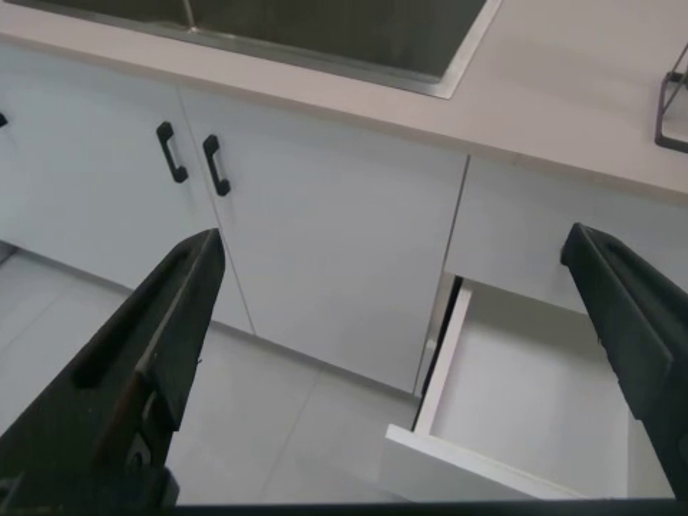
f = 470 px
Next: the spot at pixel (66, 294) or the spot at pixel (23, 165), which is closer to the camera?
The spot at pixel (23, 165) is nearer the lens.
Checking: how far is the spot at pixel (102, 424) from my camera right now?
71 millimeters from the camera.
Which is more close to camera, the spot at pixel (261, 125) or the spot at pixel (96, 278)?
The spot at pixel (261, 125) is the nearer one.
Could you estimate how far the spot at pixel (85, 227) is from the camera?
It's 965 millimeters away.
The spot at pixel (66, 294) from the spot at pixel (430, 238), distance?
1080 millimeters
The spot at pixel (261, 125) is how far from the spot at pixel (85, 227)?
Looks like 591 millimeters.
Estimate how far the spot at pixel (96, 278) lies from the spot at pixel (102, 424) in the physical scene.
Straight line: 1372 millimeters.
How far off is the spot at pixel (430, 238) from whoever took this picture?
The spot at pixel (430, 238) sits about 602 millimeters away.
